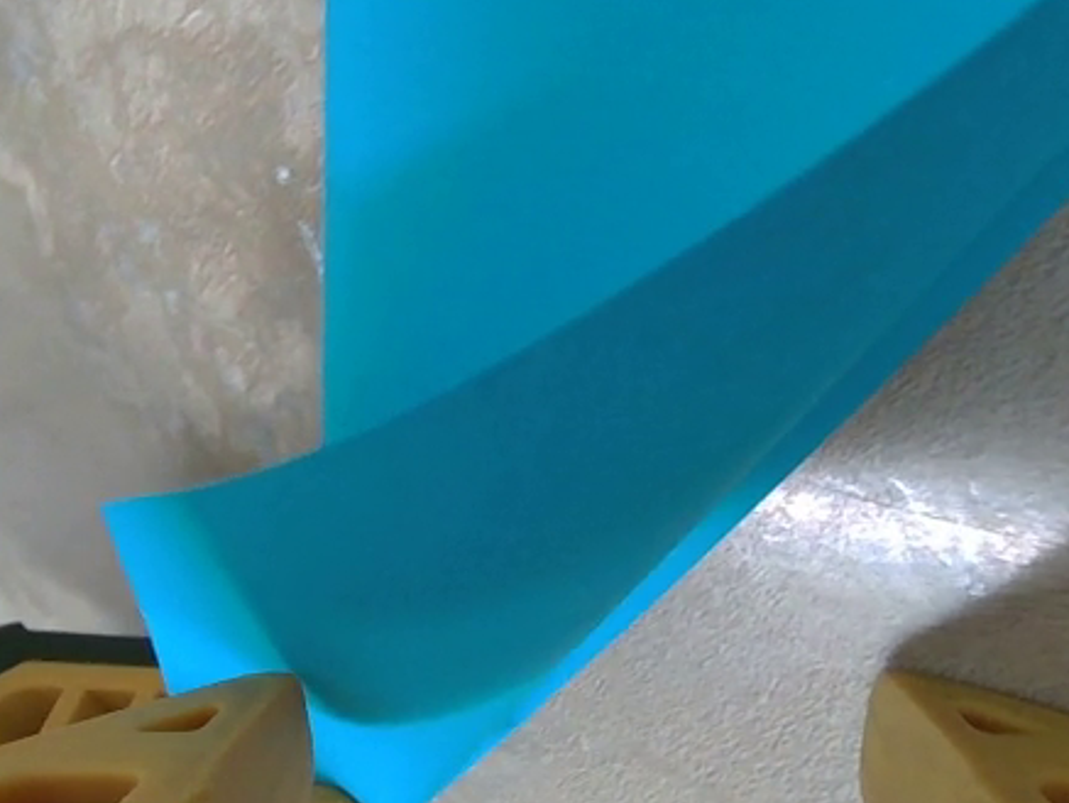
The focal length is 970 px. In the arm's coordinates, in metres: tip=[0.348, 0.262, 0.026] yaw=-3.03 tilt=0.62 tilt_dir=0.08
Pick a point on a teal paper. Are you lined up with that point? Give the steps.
Teal paper: pixel (678, 155)
Where the gripper would land, going straight down: (674, 628)
Offset right in the image ≈ 0.001 m
Offset up in the image ≈ 0.053 m
Image right, in the arm's axes = (cos(yaw), sin(yaw)) = (cos(-3.03), sin(-3.03)) = (-0.994, -0.111)
Image up, in the arm's axes = (-sin(yaw), cos(yaw)) = (0.111, -0.994)
Move = offset right * image right + offset up * image up = 0.001 * (-0.994, -0.111) + 0.053 * (0.111, -0.994) = (0.005, -0.053) m
New position = tip + move = (0.348, 0.262) + (0.005, -0.053) = (0.353, 0.209) m
Length of the move = sqrt(0.005^2 + (-0.053)^2) = 0.053 m
Lined up (within 0.02 m)? 0.053 >= 0.02, so no
